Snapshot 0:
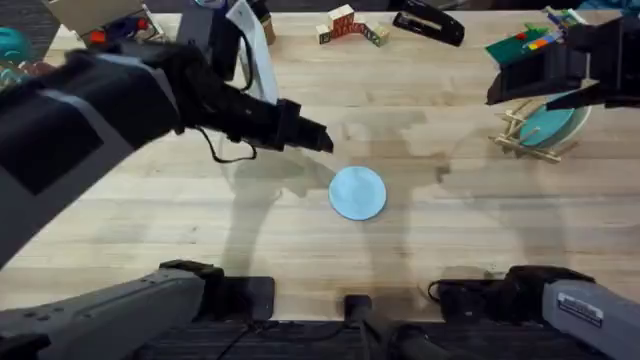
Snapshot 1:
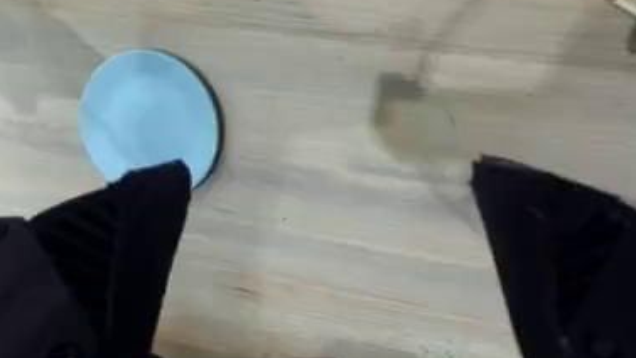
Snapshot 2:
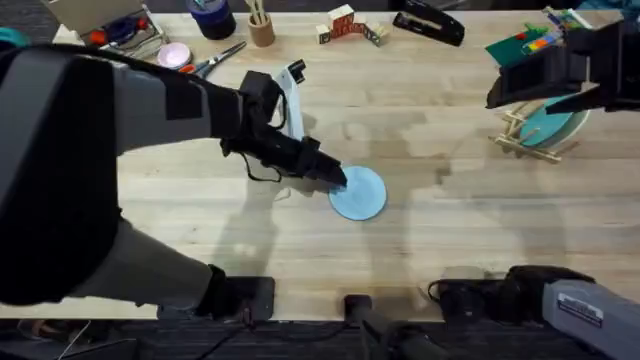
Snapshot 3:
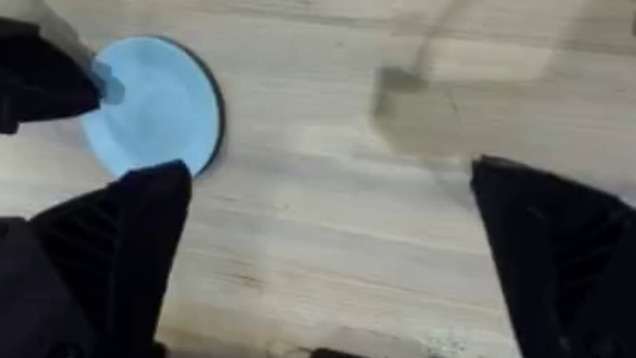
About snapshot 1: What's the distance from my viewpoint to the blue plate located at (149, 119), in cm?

46.2

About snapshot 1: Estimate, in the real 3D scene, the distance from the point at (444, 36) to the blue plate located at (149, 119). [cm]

22.4

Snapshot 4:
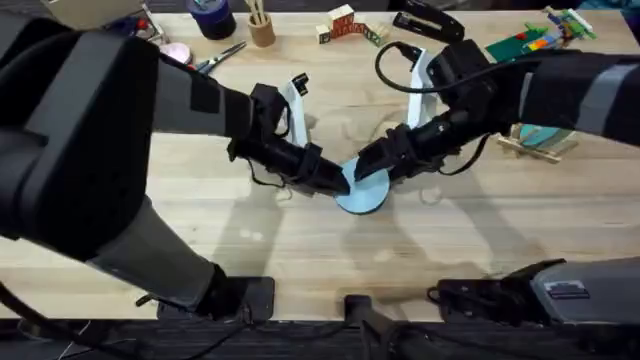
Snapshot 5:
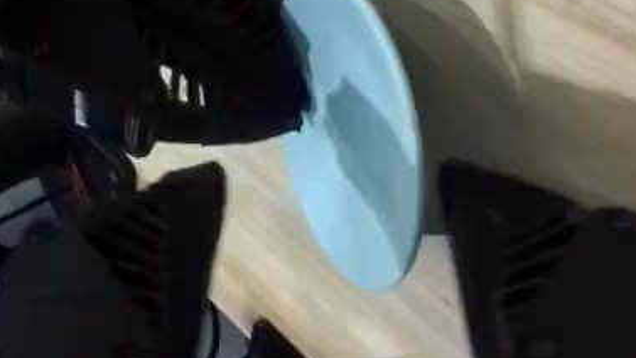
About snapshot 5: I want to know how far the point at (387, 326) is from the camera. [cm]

30.6

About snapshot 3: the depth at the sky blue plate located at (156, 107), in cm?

45.7

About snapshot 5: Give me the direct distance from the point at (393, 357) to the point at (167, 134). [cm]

17.4

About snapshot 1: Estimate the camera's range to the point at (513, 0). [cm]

37.8

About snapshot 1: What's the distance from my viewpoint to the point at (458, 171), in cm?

41.5

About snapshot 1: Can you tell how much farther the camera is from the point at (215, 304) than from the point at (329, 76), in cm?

7.2

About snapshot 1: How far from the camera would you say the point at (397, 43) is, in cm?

40.4

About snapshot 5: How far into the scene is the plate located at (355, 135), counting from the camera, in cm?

22.2

